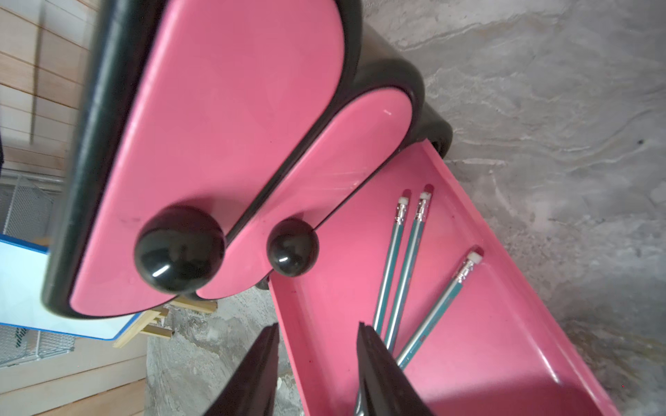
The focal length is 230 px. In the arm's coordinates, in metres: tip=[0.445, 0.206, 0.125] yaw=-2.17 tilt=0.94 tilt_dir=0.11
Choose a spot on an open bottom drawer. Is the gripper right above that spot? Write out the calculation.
Open bottom drawer: pixel (486, 341)
Where the gripper would land: (415, 302)
Gap right in the picture ~ 0.041 m
Gap up in the picture ~ -0.016 m
Picture right, in the arm's axes = (cos(yaw), sin(yaw)) = (cos(-2.17), sin(-2.17)) = (-0.564, -0.826)
Picture up, in the arm's axes = (-sin(yaw), cos(yaw)) = (0.826, -0.564)
Move = gap right * picture right + gap up * picture up = 0.041 * (-0.564, -0.826) + (-0.016) * (0.826, -0.564) = (-0.036, -0.025) m
Goal = tip + move = (0.445, 0.206) + (-0.036, -0.025) = (0.409, 0.181) m
Length of the move = sqrt((-0.036)**2 + (-0.025)**2) = 0.044 m
Lined up (within 0.02 m)? 0.044 >= 0.02, so no
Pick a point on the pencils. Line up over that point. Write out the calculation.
Pencils: pixel (407, 270)
Where the gripper would land: (415, 302)
Gap right in the picture ~ -0.002 m
Gap up in the picture ~ 0.021 m
Picture right, in the arm's axes = (cos(yaw), sin(yaw)) = (cos(-2.17), sin(-2.17)) = (-0.564, -0.826)
Picture up, in the arm's axes = (-sin(yaw), cos(yaw)) = (0.826, -0.564)
Move = gap right * picture right + gap up * picture up = -0.002 * (-0.564, -0.826) + 0.021 * (0.826, -0.564) = (0.018, -0.010) m
Goal = tip + move = (0.445, 0.206) + (0.018, -0.010) = (0.463, 0.196) m
Length of the move = sqrt(0.018**2 + (-0.010)**2) = 0.021 m
Already lined up (within 0.02 m)? 0.021 >= 0.02, so no
